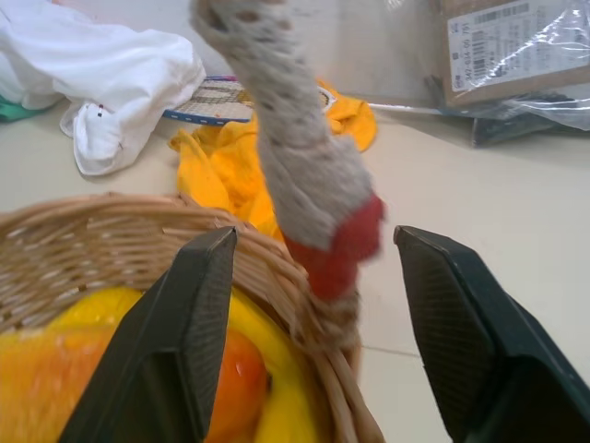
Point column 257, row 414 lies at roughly 14 cm from the camera.
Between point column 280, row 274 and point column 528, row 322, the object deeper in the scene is point column 280, row 274.
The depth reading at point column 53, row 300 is 19 cm.
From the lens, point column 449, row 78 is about 41 cm away.
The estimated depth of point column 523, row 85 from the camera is 39 cm.
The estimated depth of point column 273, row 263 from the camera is 16 cm.
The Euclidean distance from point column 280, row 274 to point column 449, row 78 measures 36 cm.
